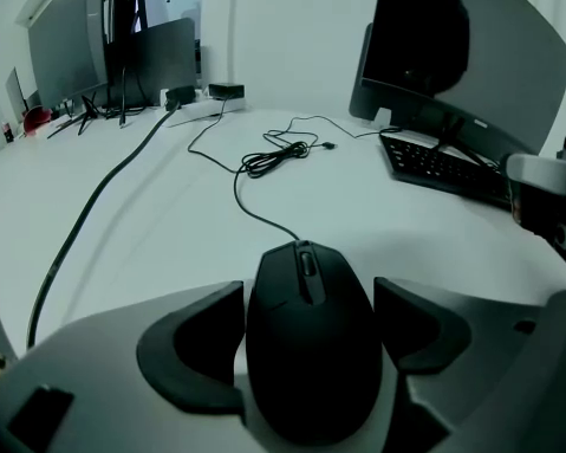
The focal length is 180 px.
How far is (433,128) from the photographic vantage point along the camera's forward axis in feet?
1.084

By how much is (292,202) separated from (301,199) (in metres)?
0.011

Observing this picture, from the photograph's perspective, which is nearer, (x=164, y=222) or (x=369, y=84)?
(x=164, y=222)

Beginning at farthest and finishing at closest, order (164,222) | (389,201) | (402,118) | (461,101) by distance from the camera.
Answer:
(402,118), (461,101), (389,201), (164,222)

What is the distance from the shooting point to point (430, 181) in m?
0.191

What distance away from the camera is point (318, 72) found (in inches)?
15.42

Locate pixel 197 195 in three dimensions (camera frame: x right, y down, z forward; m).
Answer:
(-0.087, -0.029, 0.175)

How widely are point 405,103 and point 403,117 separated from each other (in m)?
0.040

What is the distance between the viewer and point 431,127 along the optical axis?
0.330 meters

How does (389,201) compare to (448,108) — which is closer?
(389,201)

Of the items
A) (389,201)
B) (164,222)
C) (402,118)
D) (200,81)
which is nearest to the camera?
(164,222)

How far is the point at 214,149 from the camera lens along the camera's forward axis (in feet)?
0.812

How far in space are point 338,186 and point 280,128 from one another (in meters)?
0.208

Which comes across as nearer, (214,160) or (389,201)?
(389,201)

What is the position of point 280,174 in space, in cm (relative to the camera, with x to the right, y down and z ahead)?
(-0.4, -6.1, 20.6)

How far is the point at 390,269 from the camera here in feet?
0.403

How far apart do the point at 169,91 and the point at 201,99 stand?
8.2 centimetres

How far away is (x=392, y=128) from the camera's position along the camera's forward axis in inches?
14.25

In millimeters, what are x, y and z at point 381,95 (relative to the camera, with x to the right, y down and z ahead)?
(228, -314, 315)

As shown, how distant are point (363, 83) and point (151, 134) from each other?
0.363 meters

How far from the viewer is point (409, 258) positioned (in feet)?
0.420

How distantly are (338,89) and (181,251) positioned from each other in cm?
55.1

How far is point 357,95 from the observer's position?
1.093 feet
